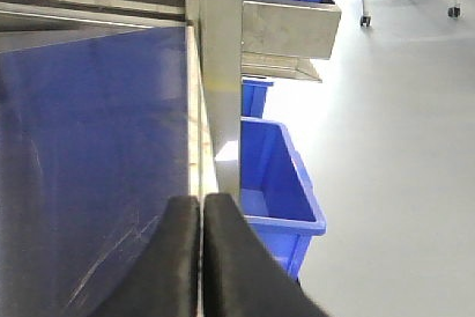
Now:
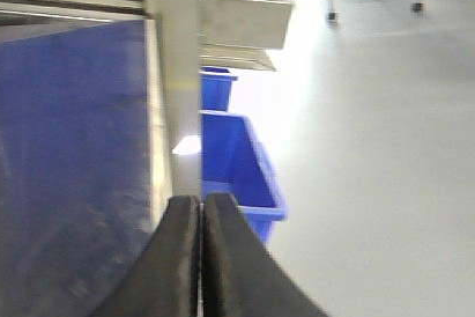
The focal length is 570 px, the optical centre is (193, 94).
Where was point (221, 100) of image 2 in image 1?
[255, 105]
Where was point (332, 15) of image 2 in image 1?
[365, 19]
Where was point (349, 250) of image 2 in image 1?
[384, 264]
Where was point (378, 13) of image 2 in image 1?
[413, 17]
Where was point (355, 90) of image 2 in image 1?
[389, 97]
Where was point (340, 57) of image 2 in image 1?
[373, 62]
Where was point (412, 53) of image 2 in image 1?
[448, 60]
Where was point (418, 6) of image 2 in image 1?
[457, 11]
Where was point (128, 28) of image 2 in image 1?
[169, 35]
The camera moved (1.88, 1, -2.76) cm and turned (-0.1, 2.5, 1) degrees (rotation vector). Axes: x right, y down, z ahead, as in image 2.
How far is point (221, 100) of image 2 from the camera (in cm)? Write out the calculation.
Same point in image 1: (255, 105)
Lens distortion: small
Corrected for the turn = (255, 105) rotated by (0.1, -2.5, -1) degrees = (230, 103)
Shift in x = 230 - 221 = 9 px, too small to triangulate
Depth ≈ 142.1 cm
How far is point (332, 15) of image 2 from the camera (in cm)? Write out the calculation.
Same point in image 1: (365, 19)
Lens distortion: small
Corrected for the turn = (365, 19) rotated by (0.1, -2.5, -1) degrees = (337, 16)
Shift in x = 337 - 332 = 5 px, too small to triangulate
Depth ≈ 291.3 cm
